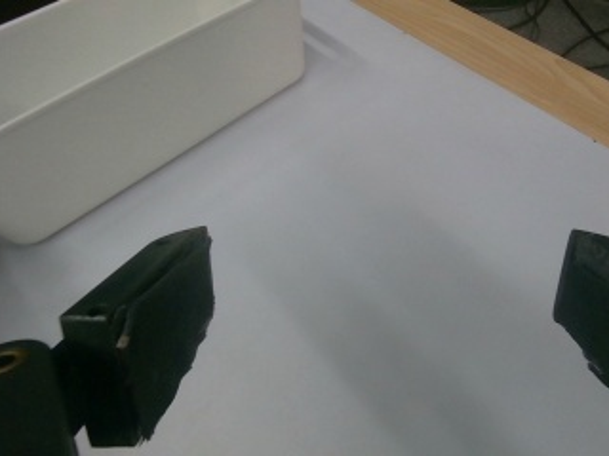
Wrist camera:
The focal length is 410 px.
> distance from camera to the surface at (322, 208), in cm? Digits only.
30.0
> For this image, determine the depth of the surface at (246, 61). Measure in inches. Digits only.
12.3
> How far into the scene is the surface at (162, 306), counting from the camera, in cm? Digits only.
7.3
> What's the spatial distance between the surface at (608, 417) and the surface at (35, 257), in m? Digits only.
0.376
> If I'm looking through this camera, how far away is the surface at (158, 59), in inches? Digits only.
10.5
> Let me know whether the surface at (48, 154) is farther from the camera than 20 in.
no
